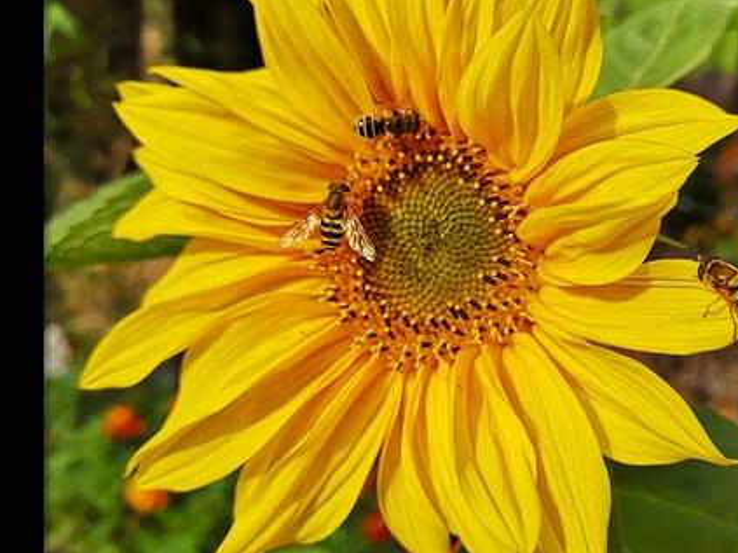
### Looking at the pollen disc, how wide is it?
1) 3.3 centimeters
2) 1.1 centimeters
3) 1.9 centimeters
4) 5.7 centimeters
1)

